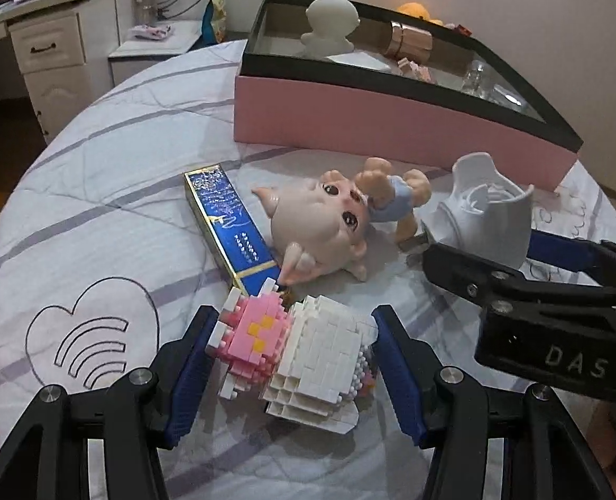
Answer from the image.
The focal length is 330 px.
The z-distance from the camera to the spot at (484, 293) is 10.5 cm.
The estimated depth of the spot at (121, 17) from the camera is 77.7 cm.
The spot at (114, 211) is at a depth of 13.5 cm.
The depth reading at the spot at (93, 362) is 9.5 cm.
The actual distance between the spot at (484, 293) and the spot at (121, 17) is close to 127.5 cm.
